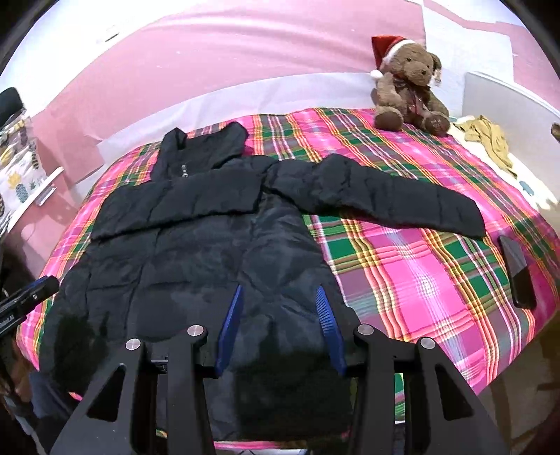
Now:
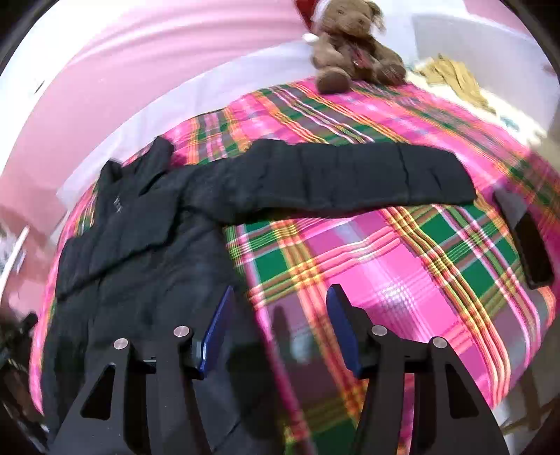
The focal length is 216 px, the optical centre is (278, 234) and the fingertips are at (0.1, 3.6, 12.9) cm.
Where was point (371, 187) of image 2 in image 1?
[416, 211]
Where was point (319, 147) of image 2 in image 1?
[379, 173]
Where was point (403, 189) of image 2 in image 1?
[437, 218]
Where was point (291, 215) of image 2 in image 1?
[355, 217]
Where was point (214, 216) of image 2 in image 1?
[296, 202]
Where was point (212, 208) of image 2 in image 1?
[296, 195]
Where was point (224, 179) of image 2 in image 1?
[312, 176]
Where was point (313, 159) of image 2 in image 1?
[378, 181]
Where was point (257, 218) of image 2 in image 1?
[330, 213]
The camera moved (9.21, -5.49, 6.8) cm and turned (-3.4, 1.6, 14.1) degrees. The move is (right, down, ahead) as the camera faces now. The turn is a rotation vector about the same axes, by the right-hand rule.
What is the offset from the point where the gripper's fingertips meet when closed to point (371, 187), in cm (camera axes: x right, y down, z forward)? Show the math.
Match in image 1: (416, 211)
Lens distortion: too large to triangulate
Depth by eye ≈ 24.7 cm
Right of the camera ≈ 11.7 cm
Down from the camera ≈ -5.9 cm
From the fingertips = (right, down, depth) − fingertips = (11.7, -5.9, 24.7) − (0.1, 3.6, 12.9) = (11.6, -9.5, 11.8) cm
Between the fingers? no
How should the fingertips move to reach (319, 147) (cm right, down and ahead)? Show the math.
Match in image 1: (379, 173)
Lens distortion: too large to triangulate
Depth by eye ≈ 30.4 cm
Right of the camera ≈ 6.3 cm
Down from the camera ≈ -13.3 cm
From the fingertips = (right, down, depth) − fingertips = (6.3, -13.3, 30.4) − (0.1, 3.6, 12.9) = (6.2, -16.9, 17.5) cm
Between the fingers? no
